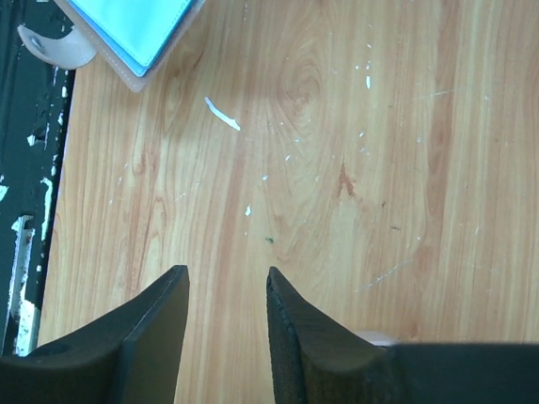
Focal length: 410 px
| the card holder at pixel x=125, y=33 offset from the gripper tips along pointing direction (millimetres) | 133 |
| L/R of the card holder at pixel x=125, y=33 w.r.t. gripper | left |
